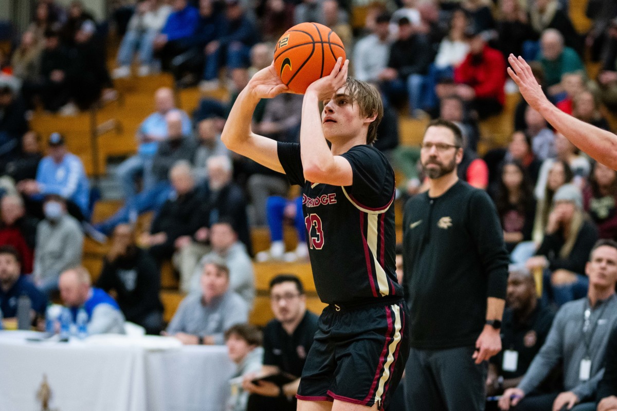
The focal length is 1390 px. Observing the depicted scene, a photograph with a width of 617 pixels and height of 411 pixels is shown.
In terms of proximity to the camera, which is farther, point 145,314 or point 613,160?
point 145,314

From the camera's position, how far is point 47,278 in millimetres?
17999

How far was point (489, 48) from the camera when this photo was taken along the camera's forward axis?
1910cm

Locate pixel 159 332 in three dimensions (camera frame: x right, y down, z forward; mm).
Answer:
(-1643, 1399, 15325)

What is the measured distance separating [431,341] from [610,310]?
2491 millimetres

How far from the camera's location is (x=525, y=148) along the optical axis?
15.8 m

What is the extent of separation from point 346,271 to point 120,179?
51.3ft

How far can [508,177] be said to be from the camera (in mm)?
14878

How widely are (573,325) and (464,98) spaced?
7821 mm

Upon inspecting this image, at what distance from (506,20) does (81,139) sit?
8723 mm

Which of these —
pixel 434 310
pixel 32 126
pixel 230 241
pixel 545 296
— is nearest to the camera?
pixel 434 310

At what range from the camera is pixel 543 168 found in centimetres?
1534

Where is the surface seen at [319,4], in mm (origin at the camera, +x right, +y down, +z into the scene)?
(173, -3307, 22813)

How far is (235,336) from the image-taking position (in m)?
11.9

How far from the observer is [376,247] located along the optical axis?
6225 mm

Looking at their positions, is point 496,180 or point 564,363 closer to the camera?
point 564,363

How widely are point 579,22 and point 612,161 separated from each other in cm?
1668

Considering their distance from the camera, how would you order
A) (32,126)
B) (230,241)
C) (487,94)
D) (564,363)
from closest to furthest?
1. (564,363)
2. (230,241)
3. (487,94)
4. (32,126)

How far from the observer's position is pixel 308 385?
6.28m

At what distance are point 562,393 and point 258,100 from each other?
4306mm

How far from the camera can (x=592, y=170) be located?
48.5 feet

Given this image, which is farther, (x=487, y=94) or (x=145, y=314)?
(x=487, y=94)

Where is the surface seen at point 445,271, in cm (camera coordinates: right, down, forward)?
(82, 39, 833)
